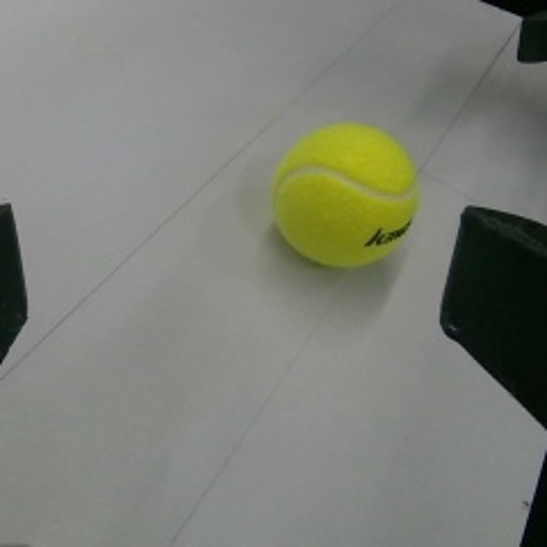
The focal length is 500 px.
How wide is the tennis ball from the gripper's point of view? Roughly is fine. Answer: ~0.06 m
